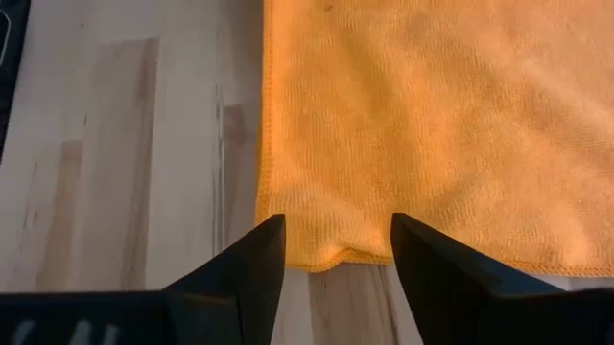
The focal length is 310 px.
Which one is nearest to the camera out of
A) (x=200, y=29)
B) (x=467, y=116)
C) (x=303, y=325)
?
(x=303, y=325)

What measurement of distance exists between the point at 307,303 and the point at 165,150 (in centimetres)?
11.9

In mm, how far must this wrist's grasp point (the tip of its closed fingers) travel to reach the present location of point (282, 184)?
60

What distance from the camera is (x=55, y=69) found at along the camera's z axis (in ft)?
0.666

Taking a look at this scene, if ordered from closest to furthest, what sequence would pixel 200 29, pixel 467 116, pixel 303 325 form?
pixel 303 325 → pixel 467 116 → pixel 200 29

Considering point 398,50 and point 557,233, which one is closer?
point 557,233

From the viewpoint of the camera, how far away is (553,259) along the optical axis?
15.5 cm

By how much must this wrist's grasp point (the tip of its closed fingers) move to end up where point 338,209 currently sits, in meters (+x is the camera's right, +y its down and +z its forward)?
(0.003, -0.001, 0.048)

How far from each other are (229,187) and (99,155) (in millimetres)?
84

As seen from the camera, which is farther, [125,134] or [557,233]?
[125,134]

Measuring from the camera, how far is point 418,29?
0.195 m

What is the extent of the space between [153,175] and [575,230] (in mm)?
232

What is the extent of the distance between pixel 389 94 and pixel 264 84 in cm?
7.2

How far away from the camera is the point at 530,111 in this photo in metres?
0.179

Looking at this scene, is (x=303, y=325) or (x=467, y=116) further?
(x=467, y=116)

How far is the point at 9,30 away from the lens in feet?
0.662

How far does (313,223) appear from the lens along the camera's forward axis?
154 millimetres

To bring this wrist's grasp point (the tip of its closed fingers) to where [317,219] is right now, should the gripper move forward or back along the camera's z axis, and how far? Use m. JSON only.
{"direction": "forward", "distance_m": 0.045}

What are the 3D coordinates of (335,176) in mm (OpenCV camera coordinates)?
(12, 2, 164)

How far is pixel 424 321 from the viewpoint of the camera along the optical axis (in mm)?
83

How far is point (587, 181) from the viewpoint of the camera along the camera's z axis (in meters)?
0.167

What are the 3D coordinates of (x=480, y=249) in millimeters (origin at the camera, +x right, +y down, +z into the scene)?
(85, 38, 157)

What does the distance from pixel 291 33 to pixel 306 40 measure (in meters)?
0.011

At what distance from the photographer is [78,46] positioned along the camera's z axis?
0.678 feet

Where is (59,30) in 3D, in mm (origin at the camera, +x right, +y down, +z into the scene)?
(-172, -98, 211)

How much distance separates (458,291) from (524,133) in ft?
0.488

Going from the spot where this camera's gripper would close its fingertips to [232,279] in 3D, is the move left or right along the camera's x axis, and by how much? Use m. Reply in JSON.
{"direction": "left", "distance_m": 0.026}
